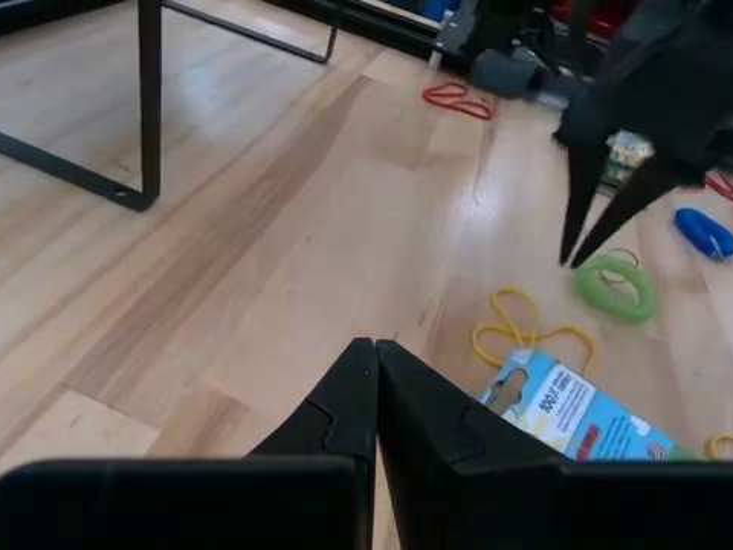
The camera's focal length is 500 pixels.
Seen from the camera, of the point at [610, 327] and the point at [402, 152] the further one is the point at [402, 152].
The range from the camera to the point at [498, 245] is 343 millimetres.
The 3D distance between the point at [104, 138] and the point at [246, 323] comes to 175 millimetres.
